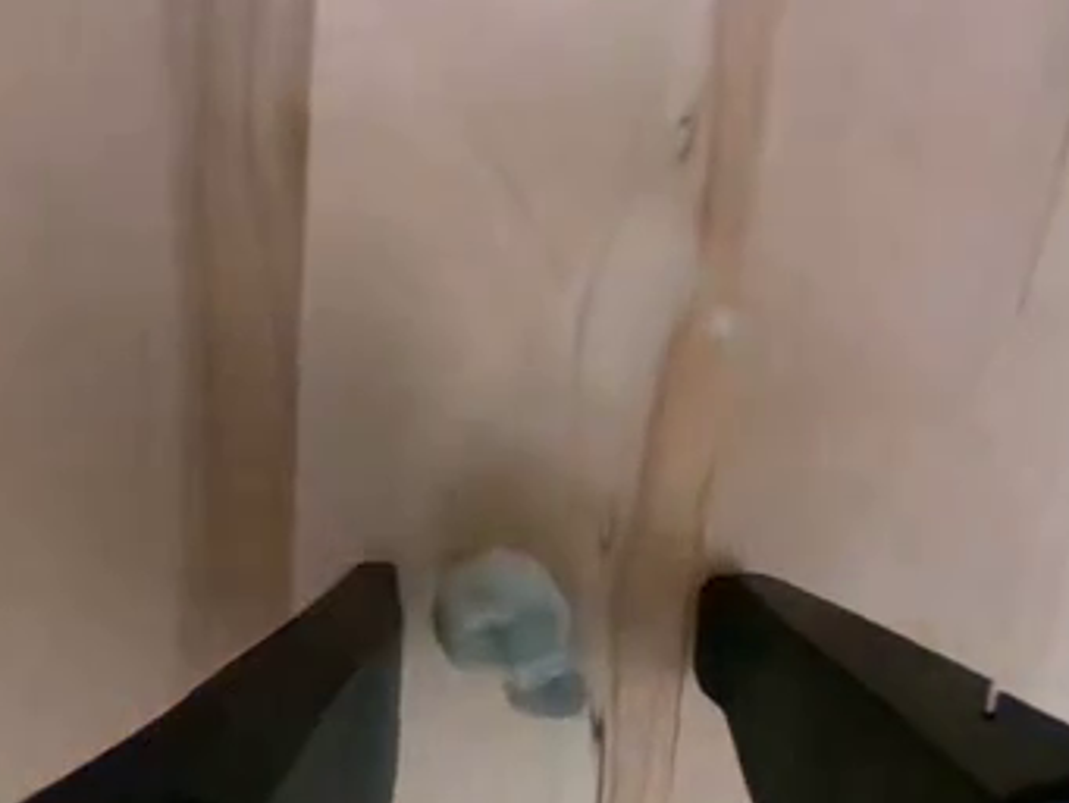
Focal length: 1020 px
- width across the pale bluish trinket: 1.3 centimeters.
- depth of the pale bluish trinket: 9.9 centimeters.
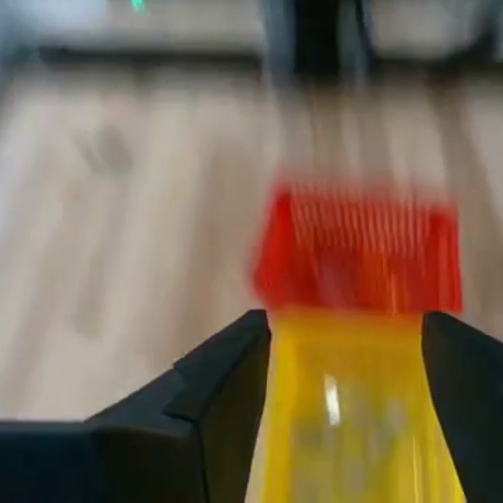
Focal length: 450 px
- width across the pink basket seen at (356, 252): 9.8 centimeters.
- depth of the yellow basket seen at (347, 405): 32.9 centimeters.
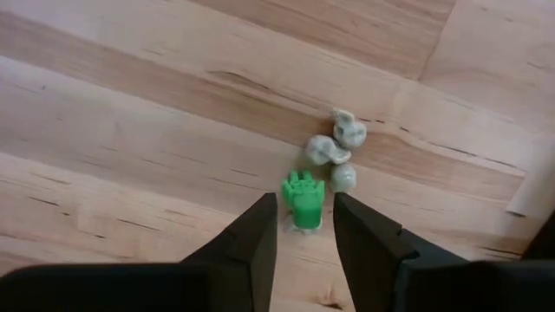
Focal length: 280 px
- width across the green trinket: 1.8 centimeters.
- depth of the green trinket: 11.4 centimeters.
